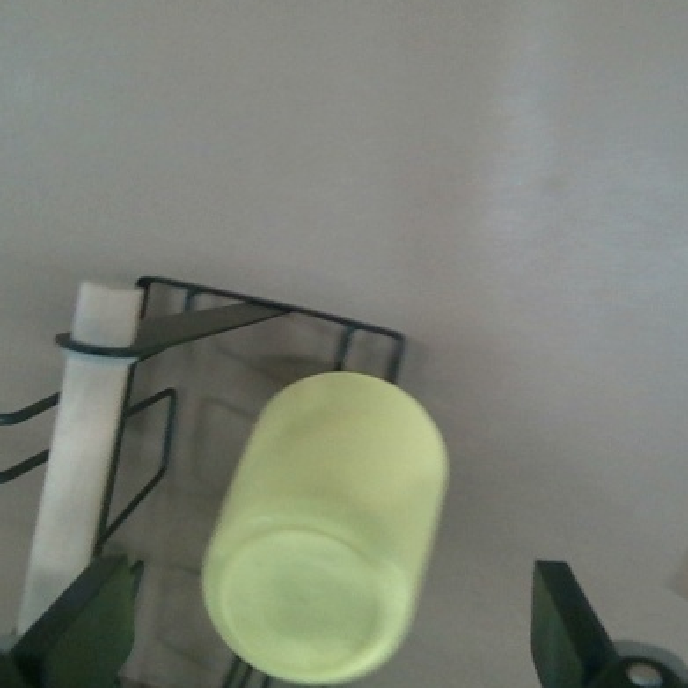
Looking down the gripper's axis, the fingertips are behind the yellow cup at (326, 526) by 16 mm.
